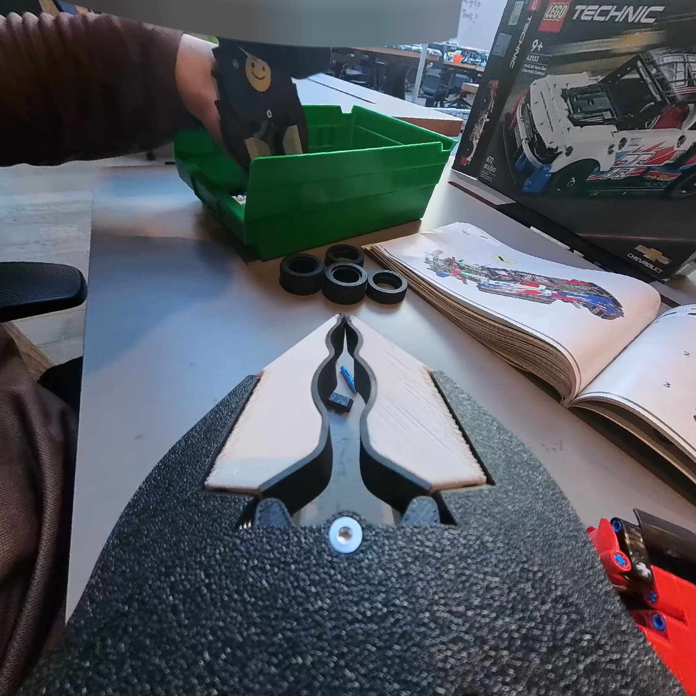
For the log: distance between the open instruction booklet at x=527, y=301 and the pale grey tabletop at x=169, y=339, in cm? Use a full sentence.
A string stretched from the open instruction booklet at x=527, y=301 to the pale grey tabletop at x=169, y=339 would measure 31.3 cm.

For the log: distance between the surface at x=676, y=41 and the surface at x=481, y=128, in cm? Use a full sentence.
A string stretched from the surface at x=676, y=41 to the surface at x=481, y=128 would measure 27.3 cm.

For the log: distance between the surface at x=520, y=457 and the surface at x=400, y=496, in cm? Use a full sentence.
A string stretched from the surface at x=520, y=457 to the surface at x=400, y=496 would measure 3.0 cm.

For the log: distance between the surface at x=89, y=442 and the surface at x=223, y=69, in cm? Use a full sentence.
A string stretched from the surface at x=89, y=442 to the surface at x=223, y=69 would measure 30.4 cm.

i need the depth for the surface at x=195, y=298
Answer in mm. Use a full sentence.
The surface at x=195, y=298 lies at roughly 269 mm from the camera.

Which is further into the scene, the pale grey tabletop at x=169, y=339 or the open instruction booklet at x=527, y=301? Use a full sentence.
Comparing how far the pale grey tabletop at x=169, y=339 and the open instruction booklet at x=527, y=301 are from the camera, the farther is the open instruction booklet.

